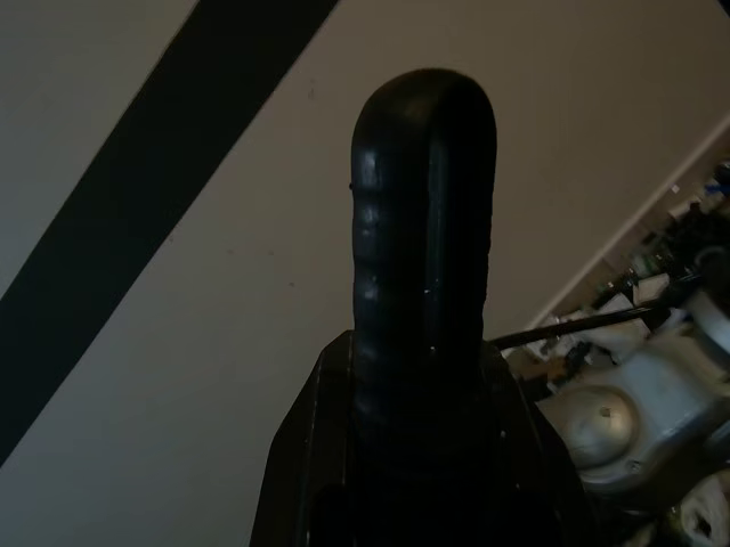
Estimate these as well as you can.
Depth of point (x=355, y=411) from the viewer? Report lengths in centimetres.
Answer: About 7.1 centimetres
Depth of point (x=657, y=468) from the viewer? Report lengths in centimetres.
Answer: About 24.6 centimetres
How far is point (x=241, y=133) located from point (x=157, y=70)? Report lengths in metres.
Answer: About 0.184 metres
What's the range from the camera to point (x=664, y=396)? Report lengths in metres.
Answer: About 0.266 metres
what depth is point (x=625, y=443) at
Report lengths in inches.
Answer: About 9.3 inches
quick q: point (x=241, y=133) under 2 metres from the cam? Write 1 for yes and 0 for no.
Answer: 1
